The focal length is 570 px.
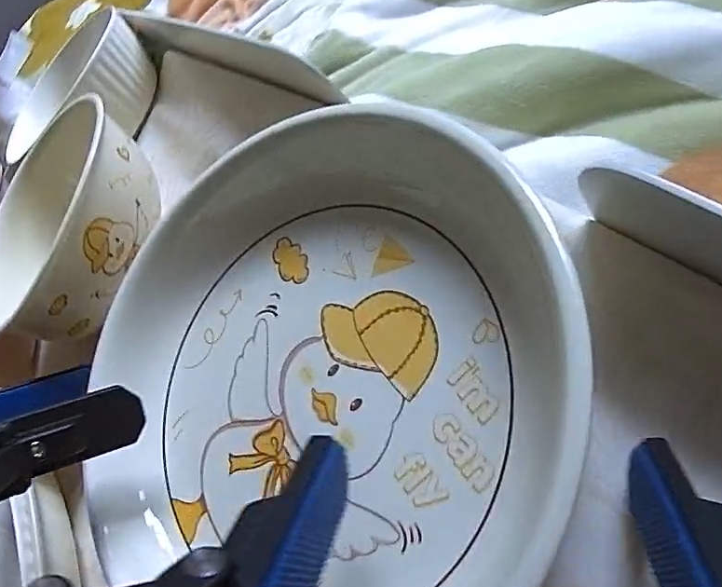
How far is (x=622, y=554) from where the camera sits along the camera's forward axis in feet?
0.356

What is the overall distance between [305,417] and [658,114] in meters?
0.308

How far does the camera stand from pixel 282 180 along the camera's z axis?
0.190 m

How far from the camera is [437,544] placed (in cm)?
13.5

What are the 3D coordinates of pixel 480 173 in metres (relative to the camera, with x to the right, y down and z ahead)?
(0.028, -0.029, 0.135)

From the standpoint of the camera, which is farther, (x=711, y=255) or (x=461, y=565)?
(x=461, y=565)

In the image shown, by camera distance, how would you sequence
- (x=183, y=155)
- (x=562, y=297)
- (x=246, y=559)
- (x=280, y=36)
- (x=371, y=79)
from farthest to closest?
1. (x=280, y=36)
2. (x=371, y=79)
3. (x=183, y=155)
4. (x=562, y=297)
5. (x=246, y=559)

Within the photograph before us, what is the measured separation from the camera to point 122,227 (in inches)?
8.71

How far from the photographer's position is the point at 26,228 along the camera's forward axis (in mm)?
271

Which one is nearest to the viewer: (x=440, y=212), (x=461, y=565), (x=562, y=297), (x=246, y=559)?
(x=246, y=559)

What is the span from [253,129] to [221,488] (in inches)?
5.52

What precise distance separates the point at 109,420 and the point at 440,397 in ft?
0.362

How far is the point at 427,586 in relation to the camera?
0.132 m

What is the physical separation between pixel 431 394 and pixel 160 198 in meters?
0.181

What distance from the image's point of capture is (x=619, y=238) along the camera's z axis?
0.126 meters

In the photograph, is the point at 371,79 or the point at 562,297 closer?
the point at 562,297

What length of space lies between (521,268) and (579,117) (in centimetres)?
28.0

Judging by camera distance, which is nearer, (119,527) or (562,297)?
(562,297)

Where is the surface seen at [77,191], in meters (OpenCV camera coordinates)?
(-0.110, -0.038, 0.197)

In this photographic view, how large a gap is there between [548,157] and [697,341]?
27.7 centimetres

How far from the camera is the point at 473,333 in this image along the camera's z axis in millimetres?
147

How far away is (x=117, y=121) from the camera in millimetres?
301

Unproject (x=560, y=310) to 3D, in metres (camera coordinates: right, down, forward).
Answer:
(0.039, 0.003, 0.107)
